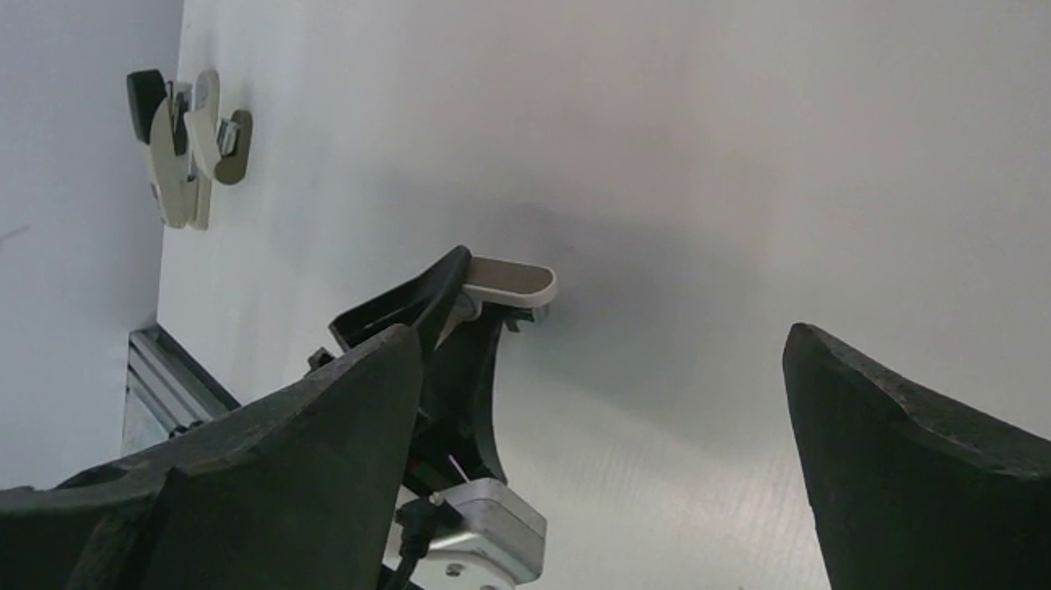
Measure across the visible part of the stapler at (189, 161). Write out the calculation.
True size ≈ 13.3 cm
Edges: (189, 86), (189, 226)
Size in the image = 226 − 86 = 140 px
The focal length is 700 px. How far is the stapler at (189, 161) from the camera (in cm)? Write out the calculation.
Depth = focal length × true size / size in the image = 700 × 13.3 / 140 = 66.5 cm
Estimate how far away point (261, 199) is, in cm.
60.9
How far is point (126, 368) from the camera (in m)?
0.83
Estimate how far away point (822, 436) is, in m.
0.12
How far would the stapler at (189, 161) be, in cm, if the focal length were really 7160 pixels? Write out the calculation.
Depth = focal length × true size / size in the image = 7160 × 13.3 / 140 = 680.2 cm
